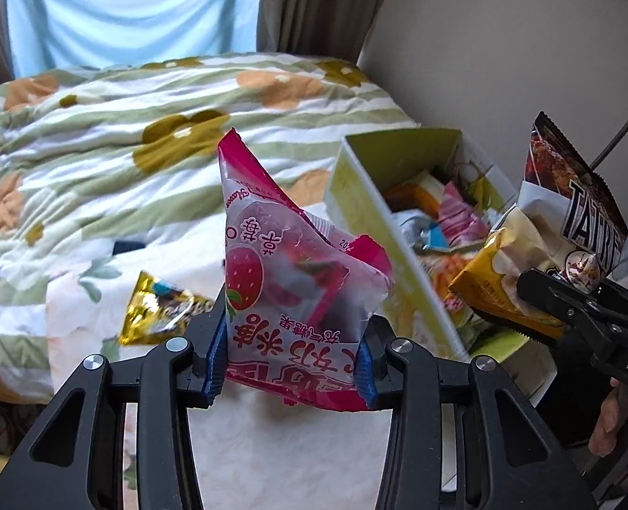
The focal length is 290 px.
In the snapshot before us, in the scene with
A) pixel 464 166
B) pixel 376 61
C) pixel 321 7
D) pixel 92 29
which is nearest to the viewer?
pixel 464 166

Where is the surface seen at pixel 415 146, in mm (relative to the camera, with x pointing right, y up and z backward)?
(154, 158, -392)

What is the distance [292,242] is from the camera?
91 mm

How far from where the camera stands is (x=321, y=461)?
0.830ft

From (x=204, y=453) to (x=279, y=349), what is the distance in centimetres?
23.9

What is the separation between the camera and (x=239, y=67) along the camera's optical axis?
838 mm

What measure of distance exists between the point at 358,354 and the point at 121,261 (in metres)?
0.338

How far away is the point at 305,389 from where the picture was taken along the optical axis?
0.102 meters

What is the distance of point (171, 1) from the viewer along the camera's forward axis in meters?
0.724

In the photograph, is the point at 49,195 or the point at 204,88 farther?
the point at 204,88

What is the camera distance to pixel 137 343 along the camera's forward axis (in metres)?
0.228

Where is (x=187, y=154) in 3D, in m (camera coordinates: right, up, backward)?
(-0.306, 0.240, -0.622)

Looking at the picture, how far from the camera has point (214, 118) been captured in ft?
2.310

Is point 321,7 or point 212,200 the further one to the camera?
point 321,7

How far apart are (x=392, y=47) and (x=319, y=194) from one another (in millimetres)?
917

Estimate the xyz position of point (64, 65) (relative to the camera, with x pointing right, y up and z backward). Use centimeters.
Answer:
(-105.0, 76.3, -66.2)

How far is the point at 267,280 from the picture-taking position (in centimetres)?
9.1

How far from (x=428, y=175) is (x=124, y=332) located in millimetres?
462

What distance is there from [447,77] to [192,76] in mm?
917

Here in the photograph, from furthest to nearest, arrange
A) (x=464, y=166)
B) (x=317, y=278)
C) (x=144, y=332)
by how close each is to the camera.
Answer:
(x=464, y=166) → (x=144, y=332) → (x=317, y=278)

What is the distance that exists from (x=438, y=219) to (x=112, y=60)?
1337 mm

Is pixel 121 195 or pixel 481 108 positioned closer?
pixel 121 195

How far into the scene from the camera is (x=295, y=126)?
79.4 cm
